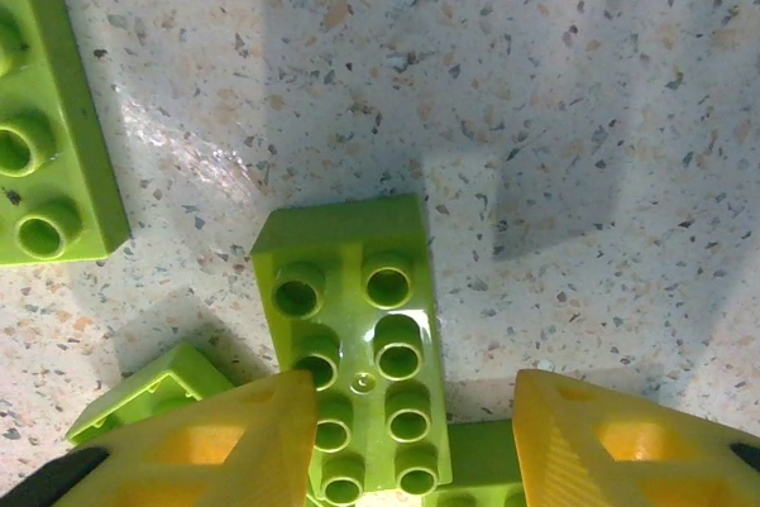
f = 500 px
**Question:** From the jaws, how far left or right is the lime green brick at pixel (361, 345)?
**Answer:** Left 1.0 cm

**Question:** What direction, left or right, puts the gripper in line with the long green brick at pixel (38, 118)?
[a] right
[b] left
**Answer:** [b] left

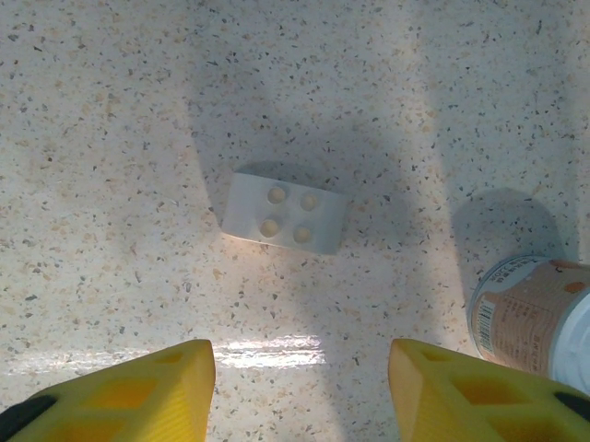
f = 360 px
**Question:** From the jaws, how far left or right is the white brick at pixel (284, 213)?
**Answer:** Left 0.8 cm

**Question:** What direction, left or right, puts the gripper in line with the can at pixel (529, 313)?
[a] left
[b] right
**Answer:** [b] right

